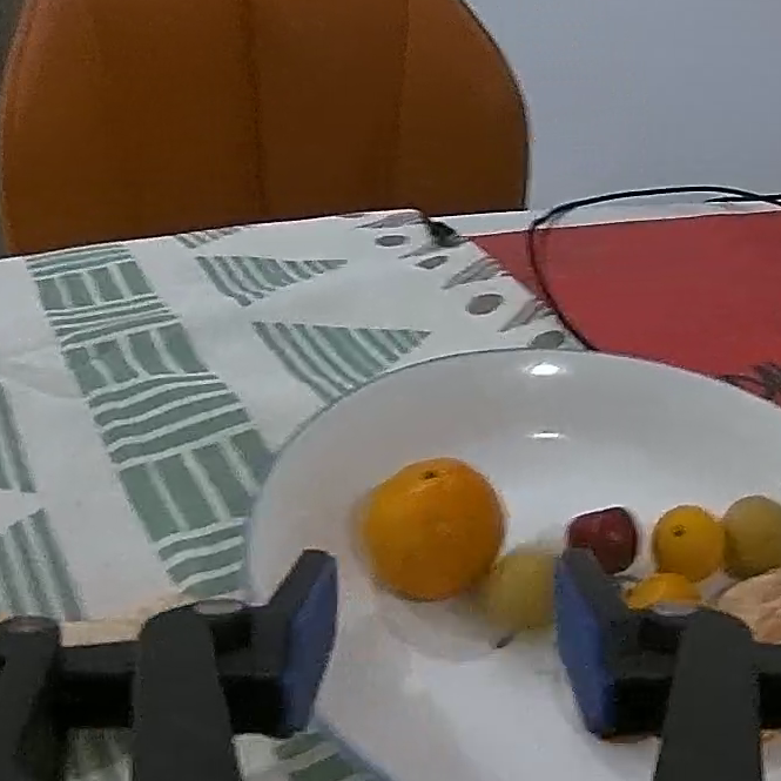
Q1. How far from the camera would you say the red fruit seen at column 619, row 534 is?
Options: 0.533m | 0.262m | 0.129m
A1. 0.262m

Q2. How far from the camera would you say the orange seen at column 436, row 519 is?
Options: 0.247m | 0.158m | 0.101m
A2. 0.247m

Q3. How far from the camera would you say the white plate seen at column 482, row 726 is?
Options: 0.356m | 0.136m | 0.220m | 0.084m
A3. 0.220m

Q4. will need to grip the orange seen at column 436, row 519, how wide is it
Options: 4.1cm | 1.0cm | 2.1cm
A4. 4.1cm

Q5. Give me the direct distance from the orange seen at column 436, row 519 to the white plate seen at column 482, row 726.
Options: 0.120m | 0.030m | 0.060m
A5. 0.060m

